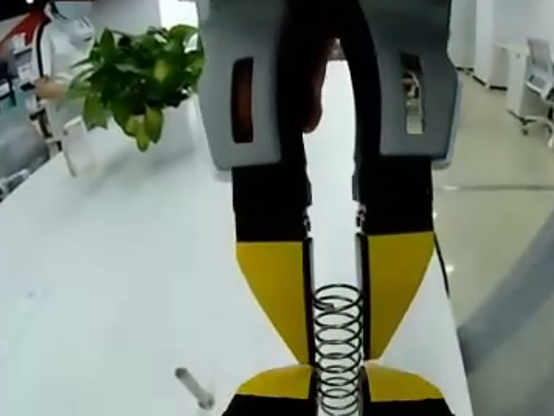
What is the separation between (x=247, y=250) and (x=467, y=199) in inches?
78.39

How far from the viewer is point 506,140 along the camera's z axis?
7.607 ft

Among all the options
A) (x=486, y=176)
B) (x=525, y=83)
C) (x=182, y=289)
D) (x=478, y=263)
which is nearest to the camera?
(x=182, y=289)

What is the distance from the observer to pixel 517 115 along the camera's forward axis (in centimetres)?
258.1

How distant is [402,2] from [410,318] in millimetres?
290

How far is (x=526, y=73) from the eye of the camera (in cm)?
222.7

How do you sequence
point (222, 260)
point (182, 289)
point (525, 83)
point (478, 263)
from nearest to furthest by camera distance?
point (182, 289)
point (222, 260)
point (478, 263)
point (525, 83)

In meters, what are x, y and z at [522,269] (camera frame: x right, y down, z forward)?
(0.197, 0.051, 0.209)

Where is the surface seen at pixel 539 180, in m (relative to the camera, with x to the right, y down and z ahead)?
(1.808, -0.207, 1.750)

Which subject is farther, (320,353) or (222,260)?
(222,260)

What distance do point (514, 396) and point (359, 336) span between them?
24.6cm

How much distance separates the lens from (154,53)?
0.57 meters

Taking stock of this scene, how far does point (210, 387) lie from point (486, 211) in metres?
1.84

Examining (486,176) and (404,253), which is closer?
(404,253)

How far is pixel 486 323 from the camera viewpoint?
24.1 centimetres

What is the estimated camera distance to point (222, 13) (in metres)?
0.09

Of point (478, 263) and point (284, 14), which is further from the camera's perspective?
point (478, 263)

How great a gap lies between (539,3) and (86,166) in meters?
5.45

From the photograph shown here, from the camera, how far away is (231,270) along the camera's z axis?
1.307 ft

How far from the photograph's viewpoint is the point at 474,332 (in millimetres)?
254

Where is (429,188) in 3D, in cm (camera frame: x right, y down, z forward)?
(4.5, -0.6, 9.0)

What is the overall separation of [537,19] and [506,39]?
673mm

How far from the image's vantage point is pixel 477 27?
371.1 centimetres
